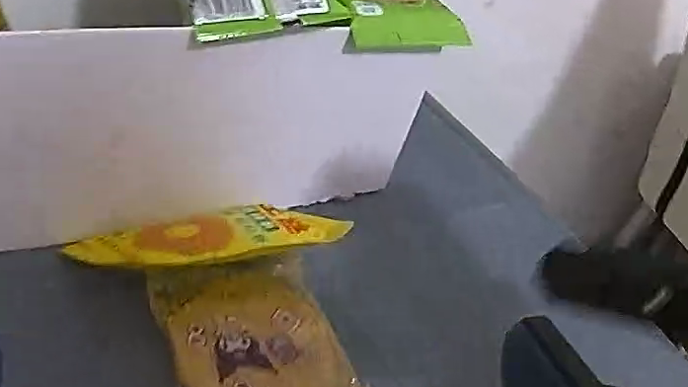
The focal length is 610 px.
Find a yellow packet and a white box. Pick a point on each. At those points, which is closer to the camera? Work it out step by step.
Yellow packet: at (243, 230), depth ≈ 28.3 cm
White box: at (89, 118), depth ≈ 25.4 cm
Depths: 25.4 < 28.3
Closer to the camera: white box
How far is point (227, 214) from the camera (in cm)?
30.2
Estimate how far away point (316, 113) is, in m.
0.317
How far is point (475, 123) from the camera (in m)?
0.796
